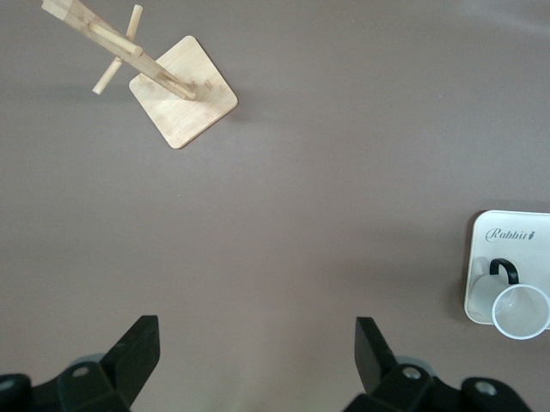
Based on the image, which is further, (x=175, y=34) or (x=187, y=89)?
(x=175, y=34)

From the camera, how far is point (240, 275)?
0.674 m

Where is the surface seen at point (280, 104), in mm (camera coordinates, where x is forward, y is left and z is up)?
(640, -5, 203)

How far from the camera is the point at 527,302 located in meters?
0.589

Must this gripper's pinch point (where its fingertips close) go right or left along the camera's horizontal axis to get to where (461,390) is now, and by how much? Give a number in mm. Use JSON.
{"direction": "right", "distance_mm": 66}

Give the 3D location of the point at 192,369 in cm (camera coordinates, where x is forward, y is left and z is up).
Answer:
(70.0, 17.9, -33.8)

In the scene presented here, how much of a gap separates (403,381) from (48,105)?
0.811 m

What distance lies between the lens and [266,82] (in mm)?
638

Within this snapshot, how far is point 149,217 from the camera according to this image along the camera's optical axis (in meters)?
0.678

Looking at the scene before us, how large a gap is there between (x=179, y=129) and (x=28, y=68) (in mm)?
340

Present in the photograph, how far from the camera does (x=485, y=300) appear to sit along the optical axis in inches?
23.18

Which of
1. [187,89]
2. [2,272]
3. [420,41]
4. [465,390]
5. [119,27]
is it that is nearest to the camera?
[465,390]

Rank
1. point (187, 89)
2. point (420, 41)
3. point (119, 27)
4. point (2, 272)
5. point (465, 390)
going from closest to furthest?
point (465, 390) → point (187, 89) → point (420, 41) → point (119, 27) → point (2, 272)

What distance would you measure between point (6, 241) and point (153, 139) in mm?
395

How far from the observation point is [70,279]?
70.3 cm

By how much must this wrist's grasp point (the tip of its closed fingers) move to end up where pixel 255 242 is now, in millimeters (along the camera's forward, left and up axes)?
(502, 34, -3)

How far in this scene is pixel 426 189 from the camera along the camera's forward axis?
0.632 m

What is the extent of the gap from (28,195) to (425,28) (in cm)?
85.6

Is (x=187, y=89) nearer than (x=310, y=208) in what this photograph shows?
Yes

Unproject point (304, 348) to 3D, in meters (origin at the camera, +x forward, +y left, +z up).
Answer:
(0.677, -0.055, -0.284)

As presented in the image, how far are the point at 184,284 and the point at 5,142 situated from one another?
0.477 meters

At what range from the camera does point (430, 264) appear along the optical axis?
0.643 meters

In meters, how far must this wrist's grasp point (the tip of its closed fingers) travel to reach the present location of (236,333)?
0.561

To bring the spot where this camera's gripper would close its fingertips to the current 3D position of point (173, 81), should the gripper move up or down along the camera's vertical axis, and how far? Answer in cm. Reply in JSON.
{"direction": "up", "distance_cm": 27.0}

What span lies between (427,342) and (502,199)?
0.311 meters

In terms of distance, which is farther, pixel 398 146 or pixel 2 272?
pixel 2 272

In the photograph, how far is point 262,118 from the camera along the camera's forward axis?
0.644m
